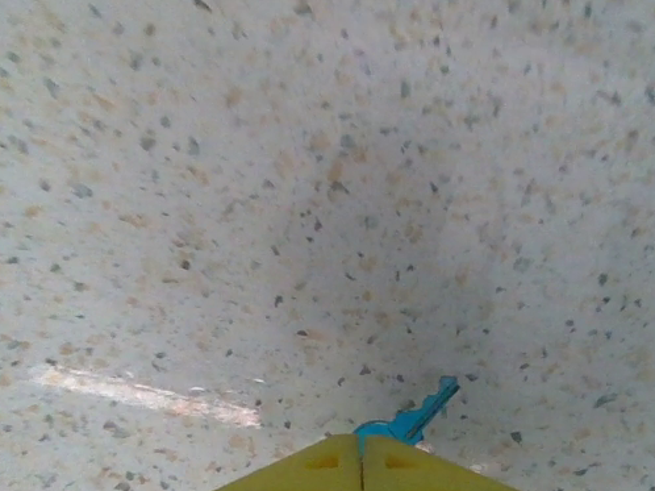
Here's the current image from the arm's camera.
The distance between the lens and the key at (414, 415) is 11.4 cm.
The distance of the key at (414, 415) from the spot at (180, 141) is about 7.9 cm.
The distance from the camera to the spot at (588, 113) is 10.4 cm.
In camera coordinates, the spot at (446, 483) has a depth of 7.0 cm.
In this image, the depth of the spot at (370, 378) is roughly 11.5 cm.
